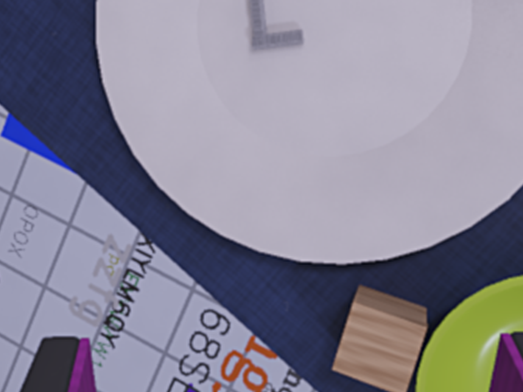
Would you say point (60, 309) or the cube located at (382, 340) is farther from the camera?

Point (60, 309), I'd say.

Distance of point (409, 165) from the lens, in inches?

Roughly 11.6 in.

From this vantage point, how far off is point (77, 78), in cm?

The depth is 33.0 cm.

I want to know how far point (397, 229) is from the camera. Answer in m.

Around 0.295 m.

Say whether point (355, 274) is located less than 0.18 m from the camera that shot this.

no

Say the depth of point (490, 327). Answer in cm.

29.9 cm from the camera.

